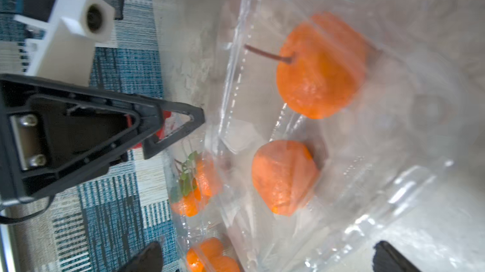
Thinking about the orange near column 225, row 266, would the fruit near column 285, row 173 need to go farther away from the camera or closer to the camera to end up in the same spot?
Farther
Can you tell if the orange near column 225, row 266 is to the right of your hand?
No
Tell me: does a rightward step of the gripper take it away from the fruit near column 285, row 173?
No
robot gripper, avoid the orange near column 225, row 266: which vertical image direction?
Up
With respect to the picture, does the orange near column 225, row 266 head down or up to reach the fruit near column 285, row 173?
Up
